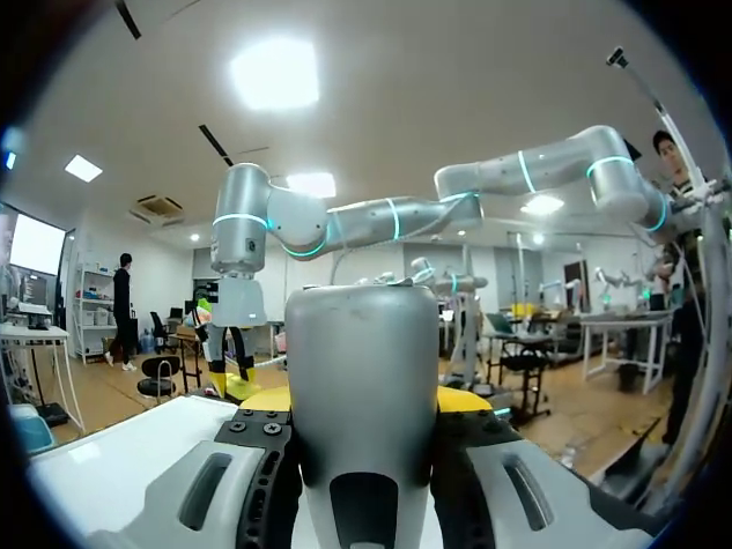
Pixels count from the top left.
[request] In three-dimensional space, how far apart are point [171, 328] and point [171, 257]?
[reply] approximately 160 centimeters
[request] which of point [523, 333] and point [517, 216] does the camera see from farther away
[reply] point [517, 216]
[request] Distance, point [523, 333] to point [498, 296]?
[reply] approximately 394 centimeters
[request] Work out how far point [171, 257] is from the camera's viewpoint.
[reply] approximately 424 centimeters
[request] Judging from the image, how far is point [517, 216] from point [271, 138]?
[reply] approximately 415 centimeters
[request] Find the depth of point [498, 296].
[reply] approximately 522 centimeters
